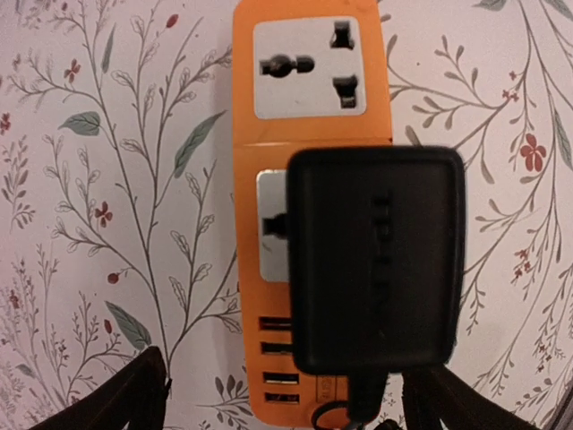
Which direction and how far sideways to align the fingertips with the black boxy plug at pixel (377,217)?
Right by 0.015 metres.
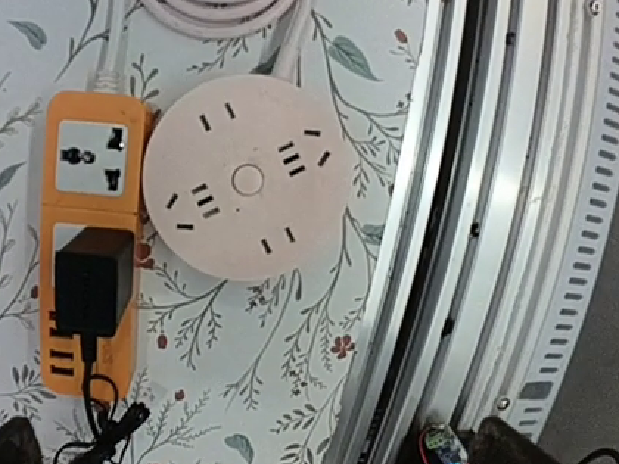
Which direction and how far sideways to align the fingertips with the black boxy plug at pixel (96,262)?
Left by 0.062 metres.
